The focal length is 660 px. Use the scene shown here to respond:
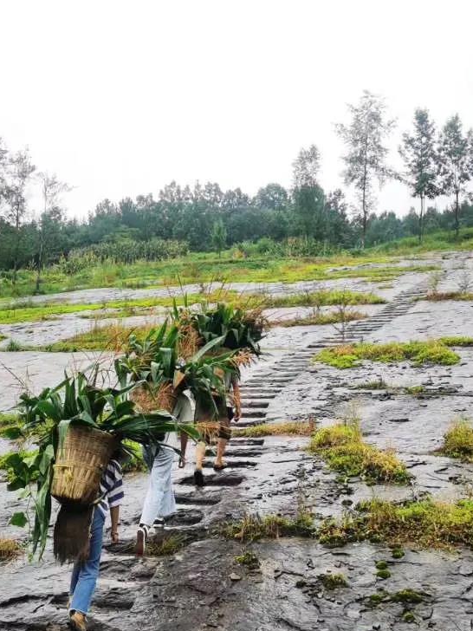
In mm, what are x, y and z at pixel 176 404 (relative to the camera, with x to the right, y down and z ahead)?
(-579, 832, 6437)

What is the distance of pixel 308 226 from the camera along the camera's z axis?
6308 centimetres

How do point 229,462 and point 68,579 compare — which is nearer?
point 68,579

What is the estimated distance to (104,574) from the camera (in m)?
6.24

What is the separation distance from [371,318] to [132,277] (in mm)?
23822

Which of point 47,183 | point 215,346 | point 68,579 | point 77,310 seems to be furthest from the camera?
point 47,183

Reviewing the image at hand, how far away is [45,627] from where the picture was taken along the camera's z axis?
5.48 metres

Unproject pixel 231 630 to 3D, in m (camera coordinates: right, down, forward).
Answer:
(-0.04, 2.29, 5.12)

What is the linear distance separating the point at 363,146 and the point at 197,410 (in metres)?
57.4

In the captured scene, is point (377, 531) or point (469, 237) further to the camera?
point (469, 237)

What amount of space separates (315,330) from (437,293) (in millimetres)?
6050

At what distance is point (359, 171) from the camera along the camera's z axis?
61.1 m

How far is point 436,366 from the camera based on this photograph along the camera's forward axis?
45.1ft

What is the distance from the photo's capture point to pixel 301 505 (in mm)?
7239

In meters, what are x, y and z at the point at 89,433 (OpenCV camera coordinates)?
(-1.00, 0.79, 4.57)

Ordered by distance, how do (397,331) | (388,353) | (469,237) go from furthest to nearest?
(469,237)
(397,331)
(388,353)

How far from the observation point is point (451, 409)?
34.4 feet

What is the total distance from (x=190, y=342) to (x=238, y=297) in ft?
9.05

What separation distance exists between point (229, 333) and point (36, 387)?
24.0 ft

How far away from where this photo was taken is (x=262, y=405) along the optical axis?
1230 cm

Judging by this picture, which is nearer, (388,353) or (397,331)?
(388,353)

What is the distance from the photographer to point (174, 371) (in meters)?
6.22

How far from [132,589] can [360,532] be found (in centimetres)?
217
